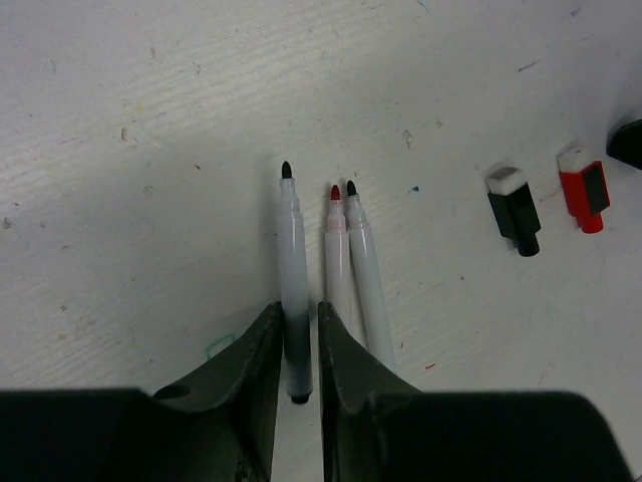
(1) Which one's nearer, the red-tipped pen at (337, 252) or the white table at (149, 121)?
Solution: white table
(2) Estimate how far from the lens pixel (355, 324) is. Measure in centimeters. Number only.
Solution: 16.2
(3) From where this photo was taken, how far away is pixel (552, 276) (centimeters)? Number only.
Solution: 19.3
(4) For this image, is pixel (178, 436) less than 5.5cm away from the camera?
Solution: yes
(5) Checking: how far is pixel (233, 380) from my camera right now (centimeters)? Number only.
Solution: 7.7
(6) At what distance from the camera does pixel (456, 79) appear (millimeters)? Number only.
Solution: 154
